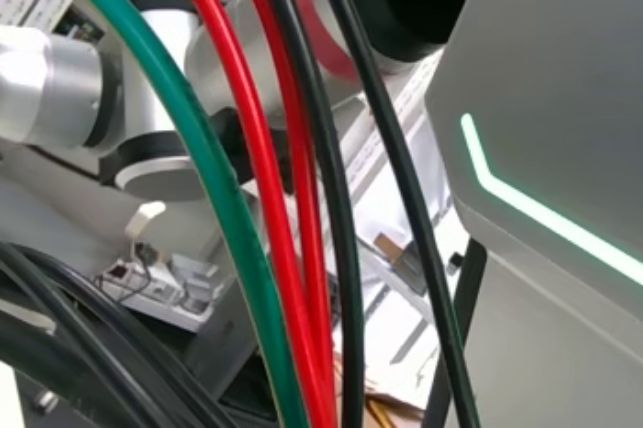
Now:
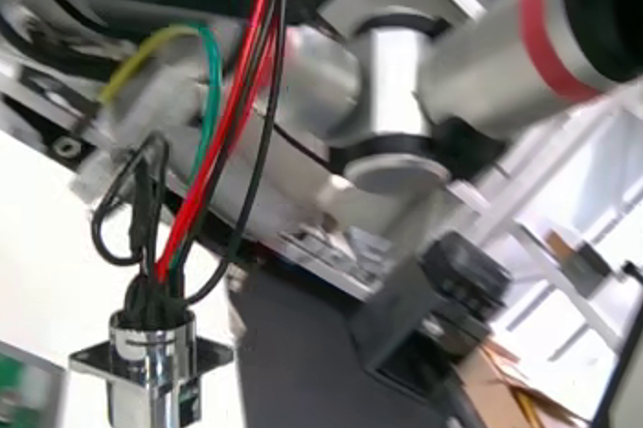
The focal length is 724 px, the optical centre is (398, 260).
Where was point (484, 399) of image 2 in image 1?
hidden
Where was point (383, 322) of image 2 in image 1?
[219, 350]
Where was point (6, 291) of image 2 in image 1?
out of view
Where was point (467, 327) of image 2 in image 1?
hidden
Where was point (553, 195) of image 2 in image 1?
[376, 198]
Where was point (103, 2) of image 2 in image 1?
out of view
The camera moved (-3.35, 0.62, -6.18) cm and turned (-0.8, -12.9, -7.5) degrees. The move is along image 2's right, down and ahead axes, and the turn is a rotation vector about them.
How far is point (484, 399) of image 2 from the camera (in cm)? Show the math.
In image 1: hidden, so can't triangulate
Depth ≈ 323.8 cm
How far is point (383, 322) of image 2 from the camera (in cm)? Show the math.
In image 1: (219, 350)
Lens distortion: small
Without the rotation = (219, 350) rotated by (0.8, 12.9, 7.5) degrees = (376, 324)
Shift in x = 376 - 383 = -7 px, too small to triangulate
Depth ≈ 339.0 cm
